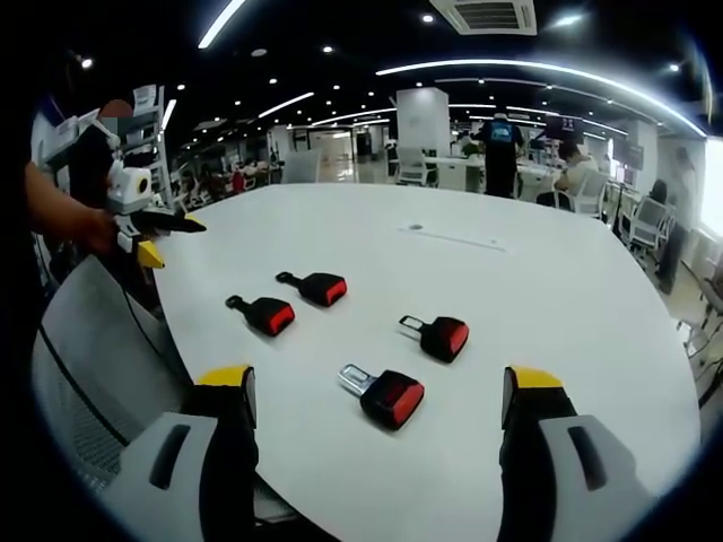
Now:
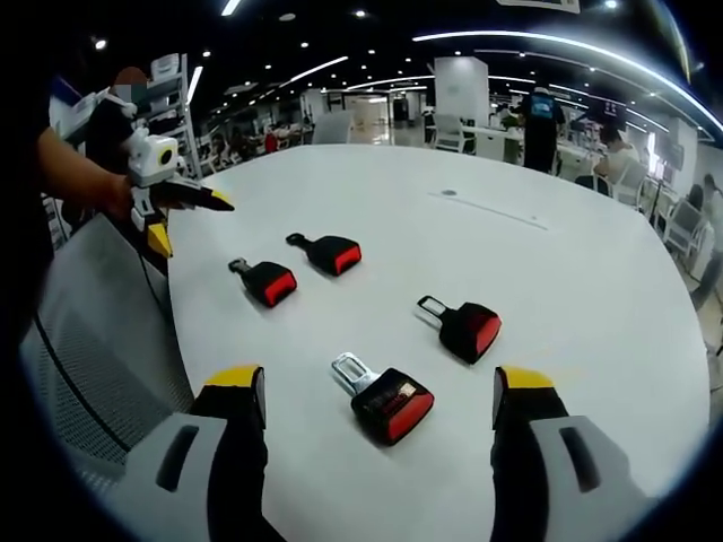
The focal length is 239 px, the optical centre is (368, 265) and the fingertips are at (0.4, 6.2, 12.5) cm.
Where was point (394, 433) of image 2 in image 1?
[399, 416]
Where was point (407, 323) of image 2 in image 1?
[391, 338]
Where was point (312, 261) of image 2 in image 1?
[304, 295]
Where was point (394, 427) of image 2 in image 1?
[398, 412]
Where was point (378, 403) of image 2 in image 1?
[381, 397]
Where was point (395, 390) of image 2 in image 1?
[393, 385]
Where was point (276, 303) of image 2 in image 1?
[278, 332]
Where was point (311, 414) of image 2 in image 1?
[325, 416]
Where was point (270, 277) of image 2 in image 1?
[270, 310]
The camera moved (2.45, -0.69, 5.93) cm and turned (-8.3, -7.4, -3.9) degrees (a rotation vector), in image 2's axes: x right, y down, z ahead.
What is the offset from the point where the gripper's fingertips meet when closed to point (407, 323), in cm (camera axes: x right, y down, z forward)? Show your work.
Same point in image 1: (391, 338)
Lens distortion: too large to triangulate
Estimated depth ~ 24.6 cm
Right of the camera ~ 4.1 cm
Down from the camera ~ 6.1 cm
Offset = (right, down, depth) - fingertips = (4.1, 6.1, 24.6) - (0.4, 6.2, 12.5) = (3.7, -0.1, 12.1) cm
Between the fingers? no
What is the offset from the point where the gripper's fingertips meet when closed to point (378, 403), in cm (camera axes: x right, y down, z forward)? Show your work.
Same point in image 1: (381, 397)
Lens distortion: noticeable, but triangulation still works here
With the camera's turn undone = (381, 397) rotated by (8.3, 7.4, 3.9) degrees = (403, 358)
Disparity in y = 358 - 403 = -45 px
Pixels from centre = 358 - 265 = 93 px
Depth = (focal length * move down - pixels from centre * move ahead) / disparity = (239 * (-0.69) - 93 * 5.93) / (-45) = (-164.91 - 551.49) / (-45) = -716.4 / (-45) = 15.9 cm
Right of the camera ~ 0.8 cm
Down from the camera ~ 10.4 cm
Offset = (right, down, depth) - fingertips = (0.8, 10.4, 15.9) - (0.4, 6.2, 12.5) = (0.4, 4.2, 3.4) cm
Between the fingers? no
